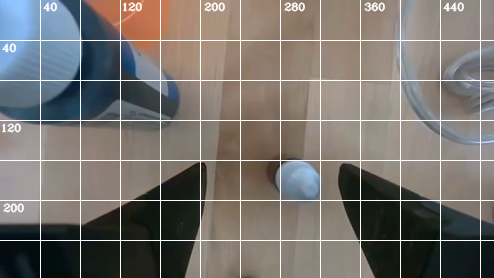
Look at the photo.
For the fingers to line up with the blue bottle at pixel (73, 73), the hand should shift five centimetres to the left.
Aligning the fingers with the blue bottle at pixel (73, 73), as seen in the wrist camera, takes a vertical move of five centimetres up.
